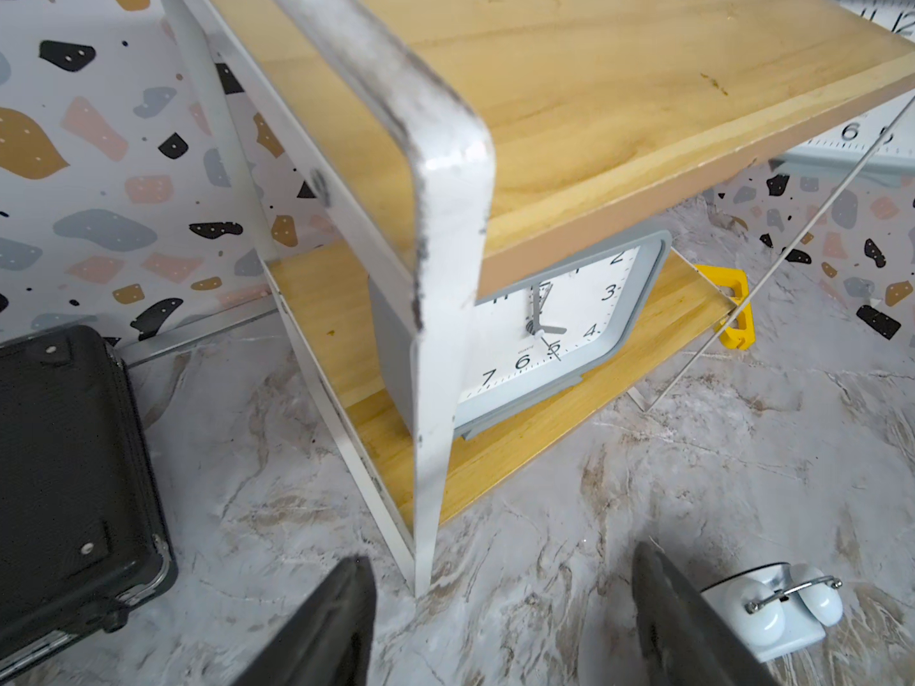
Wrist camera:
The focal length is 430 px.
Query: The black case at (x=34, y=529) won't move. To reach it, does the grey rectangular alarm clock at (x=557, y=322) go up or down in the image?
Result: Down
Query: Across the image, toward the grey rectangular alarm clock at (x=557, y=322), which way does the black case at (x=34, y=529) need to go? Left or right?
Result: Right
